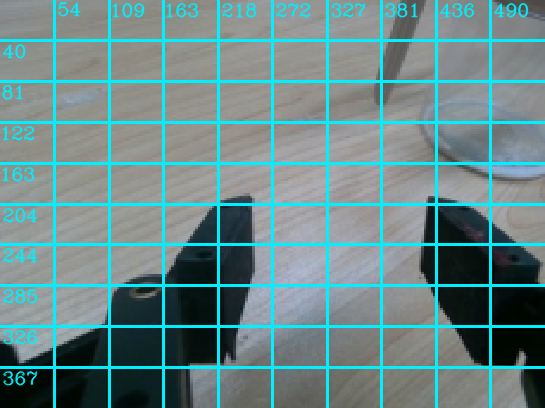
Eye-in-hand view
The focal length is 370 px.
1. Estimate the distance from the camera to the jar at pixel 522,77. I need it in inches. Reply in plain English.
Measured from the camera, the jar at pixel 522,77 is 5.7 in away.
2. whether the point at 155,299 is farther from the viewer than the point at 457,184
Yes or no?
no
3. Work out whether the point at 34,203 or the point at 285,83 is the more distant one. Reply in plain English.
Of the point at 34,203 and the point at 285,83, the more remote from the camera is the point at 285,83.
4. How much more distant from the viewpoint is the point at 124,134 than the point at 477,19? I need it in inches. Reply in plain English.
The depth gap between the point at 477,19 and the farther point at 124,134 is 1.7 in.
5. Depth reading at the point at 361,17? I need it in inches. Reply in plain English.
The range from the camera to the point at 361,17 is 12.0 in.
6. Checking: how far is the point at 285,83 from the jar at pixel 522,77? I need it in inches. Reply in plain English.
Straight-line distance, the point at 285,83 to the jar at pixel 522,77: 5.1 in.
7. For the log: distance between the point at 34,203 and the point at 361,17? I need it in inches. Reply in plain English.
Measured point to point, the point at 34,203 and the point at 361,17 are 10.8 in apart.
